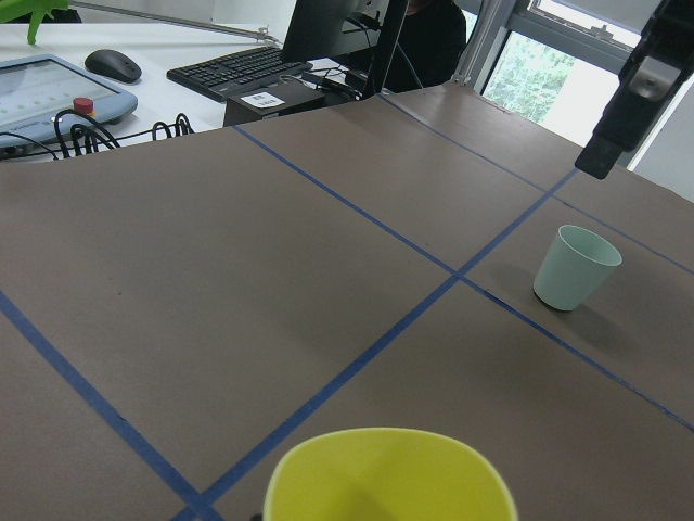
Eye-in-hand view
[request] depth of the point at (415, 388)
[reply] Approximately 44.8 cm
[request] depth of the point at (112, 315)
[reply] Approximately 41.3 cm
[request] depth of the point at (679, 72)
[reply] Approximately 33.7 cm
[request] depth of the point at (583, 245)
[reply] Approximately 61.6 cm
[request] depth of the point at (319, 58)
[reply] Approximately 102.3 cm
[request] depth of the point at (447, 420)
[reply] Approximately 42.9 cm
